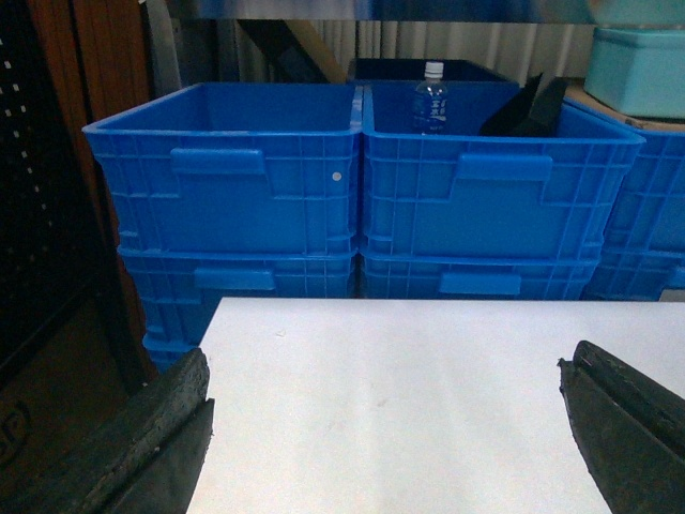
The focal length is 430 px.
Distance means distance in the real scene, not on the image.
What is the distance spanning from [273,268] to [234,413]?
20.7 centimetres

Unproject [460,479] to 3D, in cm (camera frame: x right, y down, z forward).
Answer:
(8.7, 17.0, 34.6)

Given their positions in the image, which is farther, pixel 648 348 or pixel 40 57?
pixel 40 57

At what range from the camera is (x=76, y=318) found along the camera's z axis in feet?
2.906

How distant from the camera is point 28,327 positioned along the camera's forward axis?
0.770m

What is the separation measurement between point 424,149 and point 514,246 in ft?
0.574

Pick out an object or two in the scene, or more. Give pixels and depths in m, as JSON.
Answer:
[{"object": "dark perforated panel", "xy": [44, 215], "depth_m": 0.802}]

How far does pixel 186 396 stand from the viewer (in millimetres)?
85

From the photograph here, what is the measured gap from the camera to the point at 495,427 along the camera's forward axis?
1.283 feet

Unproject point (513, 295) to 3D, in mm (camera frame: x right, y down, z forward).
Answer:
(212, 36, 570)

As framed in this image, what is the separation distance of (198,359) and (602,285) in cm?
64.4

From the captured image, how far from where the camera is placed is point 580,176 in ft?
1.620

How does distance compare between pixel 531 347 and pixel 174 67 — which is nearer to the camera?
pixel 531 347

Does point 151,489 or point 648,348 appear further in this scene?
point 648,348

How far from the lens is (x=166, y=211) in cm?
52.3

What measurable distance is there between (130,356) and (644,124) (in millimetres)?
1089

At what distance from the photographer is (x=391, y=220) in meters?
0.534

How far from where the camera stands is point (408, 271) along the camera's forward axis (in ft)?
1.854
